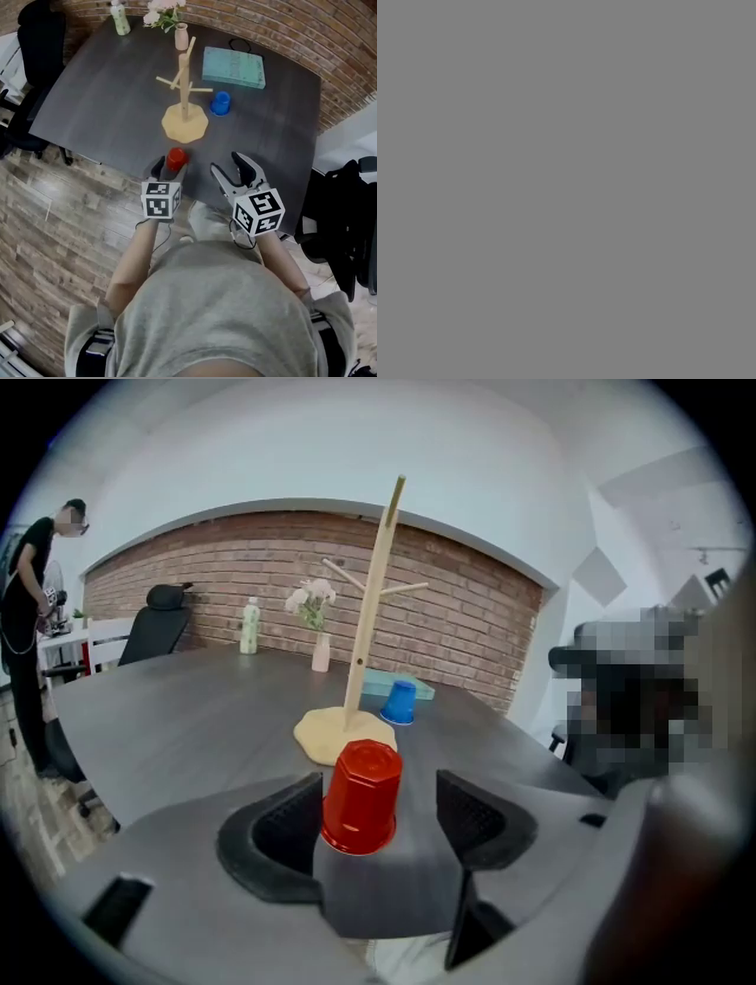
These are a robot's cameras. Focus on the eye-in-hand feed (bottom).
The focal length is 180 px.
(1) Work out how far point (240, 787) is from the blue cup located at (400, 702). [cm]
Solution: 29.1cm
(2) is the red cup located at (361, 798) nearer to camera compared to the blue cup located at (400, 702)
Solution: yes
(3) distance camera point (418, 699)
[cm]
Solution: 53.5cm
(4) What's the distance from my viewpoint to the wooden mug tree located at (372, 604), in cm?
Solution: 22.0cm
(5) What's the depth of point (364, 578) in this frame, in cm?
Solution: 72.8cm
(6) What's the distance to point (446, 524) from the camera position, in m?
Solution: 0.556m
